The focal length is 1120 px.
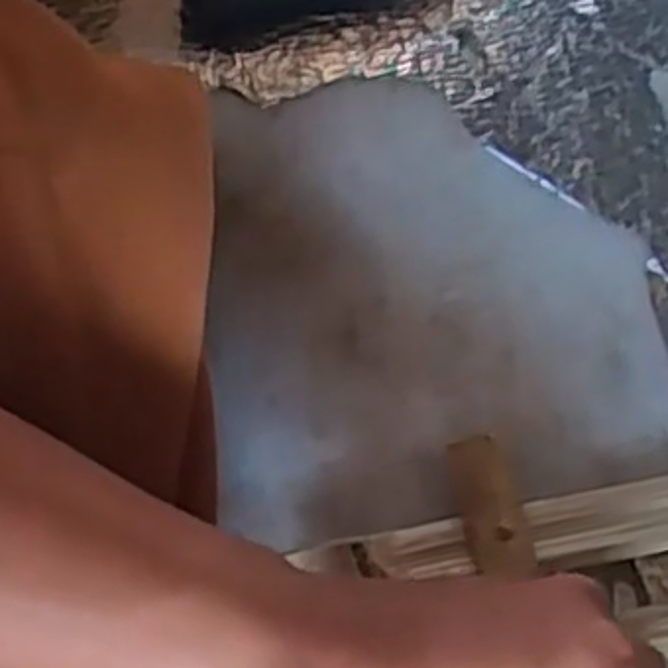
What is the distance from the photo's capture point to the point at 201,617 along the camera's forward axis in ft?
0.945

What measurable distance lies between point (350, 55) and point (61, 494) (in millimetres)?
247

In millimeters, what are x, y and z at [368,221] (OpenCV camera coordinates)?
(12, -43, 430)

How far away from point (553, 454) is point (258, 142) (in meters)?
0.162

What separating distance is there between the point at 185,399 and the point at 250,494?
9.0 centimetres

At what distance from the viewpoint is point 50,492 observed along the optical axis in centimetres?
27.6

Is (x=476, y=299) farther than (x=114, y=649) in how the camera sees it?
Yes

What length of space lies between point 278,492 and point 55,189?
0.505 feet

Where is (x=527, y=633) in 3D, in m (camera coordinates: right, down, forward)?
(0.054, 0.084, 0.320)

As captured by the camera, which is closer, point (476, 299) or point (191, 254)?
point (191, 254)

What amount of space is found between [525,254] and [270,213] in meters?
0.097

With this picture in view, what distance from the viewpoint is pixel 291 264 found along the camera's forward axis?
42.2 centimetres

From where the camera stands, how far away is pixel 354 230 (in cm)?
42.8

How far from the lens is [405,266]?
0.426 metres

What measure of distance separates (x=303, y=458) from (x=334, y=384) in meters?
0.030

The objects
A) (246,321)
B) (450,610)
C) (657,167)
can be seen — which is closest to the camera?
(450,610)

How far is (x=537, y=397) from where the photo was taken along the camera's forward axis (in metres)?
0.423

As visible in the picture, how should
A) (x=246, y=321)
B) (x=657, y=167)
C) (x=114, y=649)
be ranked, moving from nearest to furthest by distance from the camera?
(x=114, y=649) → (x=246, y=321) → (x=657, y=167)

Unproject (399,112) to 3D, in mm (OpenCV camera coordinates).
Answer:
(25, -87, 449)

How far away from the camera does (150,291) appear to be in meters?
0.319

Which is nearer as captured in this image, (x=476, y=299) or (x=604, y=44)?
(x=476, y=299)

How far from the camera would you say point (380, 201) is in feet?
1.420

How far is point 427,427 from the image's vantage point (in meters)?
0.413
